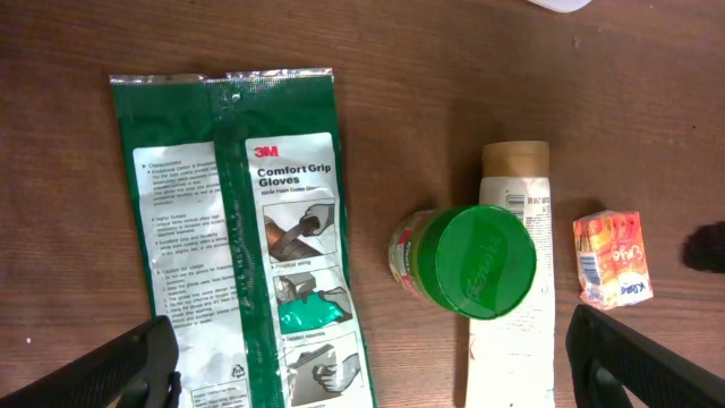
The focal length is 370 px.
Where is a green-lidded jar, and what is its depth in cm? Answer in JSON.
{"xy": [461, 254], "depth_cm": 20.5}
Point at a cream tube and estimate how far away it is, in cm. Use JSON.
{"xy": [512, 339], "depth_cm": 27.4}
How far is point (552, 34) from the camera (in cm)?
33.7
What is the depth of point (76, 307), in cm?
22.9
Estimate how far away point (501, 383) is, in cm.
27.7
